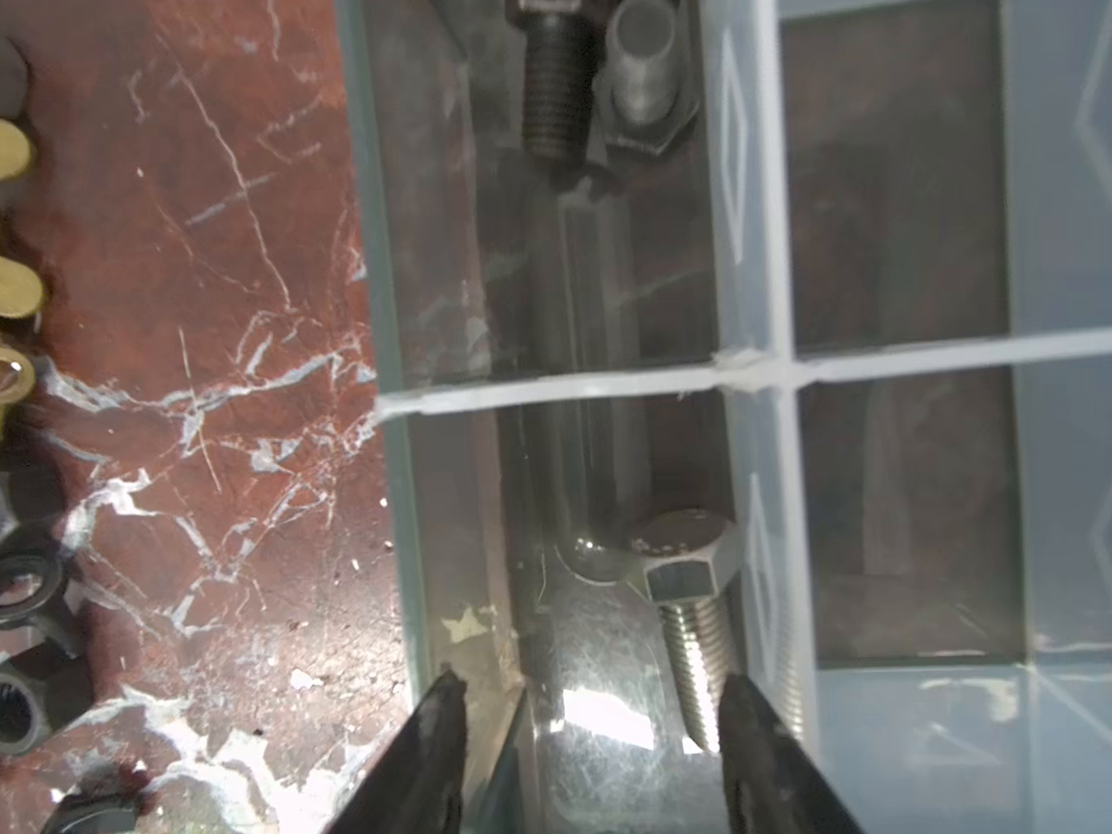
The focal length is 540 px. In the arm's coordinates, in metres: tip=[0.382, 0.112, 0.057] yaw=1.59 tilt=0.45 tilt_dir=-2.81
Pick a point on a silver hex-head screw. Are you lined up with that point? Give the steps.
Silver hex-head screw: pixel (687, 615)
Spot straight below the gripper: (606, 595)
Error right in the image: about 0.019 m
Error up in the image: about 0.002 m
Image right, in the arm's axes = (cos(yaw), sin(yaw)) = (cos(1.59), sin(1.59)) = (-0.019, 1.000)
Image up, in the arm's axes = (-sin(yaw), cos(yaw)) = (-1.000, -0.019)
Move = error right * image right + error up * image up = 0.019 * (-0.019, 1.000) + 0.002 * (-1.000, -0.019) = (-0.002, 0.019) m
Target = tip + move = (0.382, 0.112) + (-0.002, 0.019) = (0.380, 0.131) m
Length of the move = sqrt((-0.002)^2 + 0.019^2) = 0.019 m
Lined up (within 0.02 m)? 0.019 < 0.02, so yes
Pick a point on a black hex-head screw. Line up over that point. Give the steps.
Black hex-head screw: pixel (553, 65)
Spot straight below the gripper: (606, 595)
Error right in the image: about -0.011 m
Error up in the image: about 0.116 m
Image right, in the arm's axes = (cos(yaw), sin(yaw)) = (cos(1.59), sin(1.59)) = (-0.019, 1.000)
Image up, in the arm's axes = (-sin(yaw), cos(yaw)) = (-1.000, -0.019)
Move = error right * image right + error up * image up = -0.011 * (-0.019, 1.000) + 0.116 * (-1.000, -0.019) = (-0.116, -0.013) m
Target = tip + move = (0.382, 0.112) + (-0.116, -0.013) = (0.266, 0.099) m
Length of the move = sqrt((-0.116)^2 + (-0.013)^2) = 0.117 m
Lined up before the move (within 0.02 m)? 0.117 >= 0.02, so no
